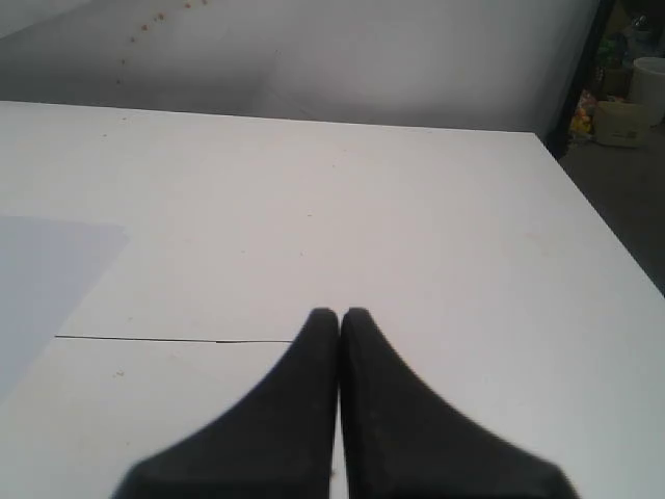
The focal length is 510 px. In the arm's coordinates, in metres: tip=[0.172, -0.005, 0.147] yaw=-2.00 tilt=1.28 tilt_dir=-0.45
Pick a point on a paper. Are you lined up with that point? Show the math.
Paper: at (48, 270)
Going straight down, the gripper lands: below the image
Error right in the image ≈ -0.201 m
Error up in the image ≈ 0.219 m
Image right, in the arm's axes = (cos(yaw), sin(yaw)) = (cos(-2.00), sin(-2.00)) = (-0.416, -0.909)
Image up, in the arm's axes = (-sin(yaw), cos(yaw)) = (0.909, -0.416)
Move = error right × image right + error up × image up = -0.201 × (-0.416, -0.909) + 0.219 × (0.909, -0.416) = (0.283, 0.092) m
Goal = tip + move = (0.172, -0.005) + (0.283, 0.092) = (0.455, 0.087) m
Distance to move = √(0.283² + 0.092²) = 0.298 m
Lined up (within 0.02 m)? 0.298 ≥ 0.02, so no
